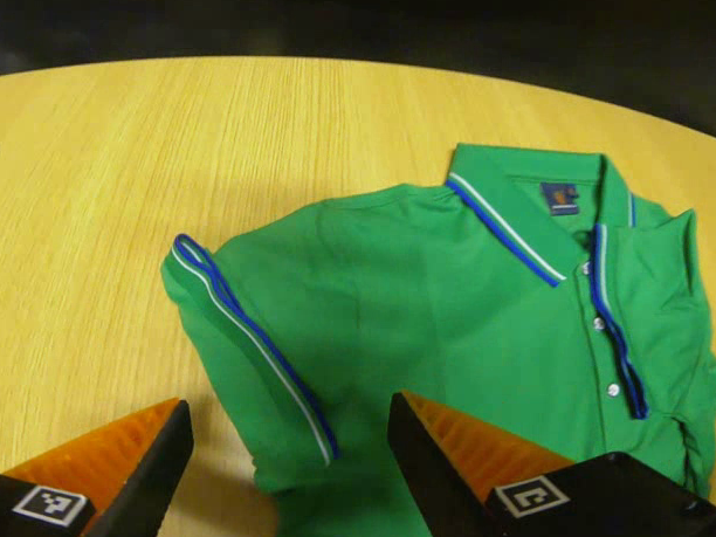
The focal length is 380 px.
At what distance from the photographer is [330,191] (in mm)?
227

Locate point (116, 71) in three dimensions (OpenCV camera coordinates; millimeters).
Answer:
(-200, -184, 225)

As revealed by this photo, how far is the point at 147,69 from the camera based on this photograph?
0.760 ft

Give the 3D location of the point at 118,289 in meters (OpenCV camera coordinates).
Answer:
(-0.129, 0.018, 0.176)

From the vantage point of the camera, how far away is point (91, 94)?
21.6 cm

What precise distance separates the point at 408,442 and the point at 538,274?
0.146 m

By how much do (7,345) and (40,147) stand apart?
0.172 m

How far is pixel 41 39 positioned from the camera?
184 millimetres

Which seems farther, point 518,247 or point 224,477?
point 518,247

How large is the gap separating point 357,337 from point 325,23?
0.252 m

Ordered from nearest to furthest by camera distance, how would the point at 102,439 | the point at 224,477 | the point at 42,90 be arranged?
1. the point at 102,439
2. the point at 224,477
3. the point at 42,90

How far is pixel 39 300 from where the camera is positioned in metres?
0.158

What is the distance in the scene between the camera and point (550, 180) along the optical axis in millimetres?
248

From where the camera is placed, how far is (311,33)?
23.5cm

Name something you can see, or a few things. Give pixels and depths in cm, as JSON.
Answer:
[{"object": "green polo shirt", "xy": [470, 311], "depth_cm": 20.8}, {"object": "wooden table", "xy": [39, 253], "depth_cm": 16.8}]

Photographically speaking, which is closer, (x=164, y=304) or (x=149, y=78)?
(x=164, y=304)

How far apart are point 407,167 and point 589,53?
23.0 centimetres

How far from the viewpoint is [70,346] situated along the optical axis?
15.5 cm
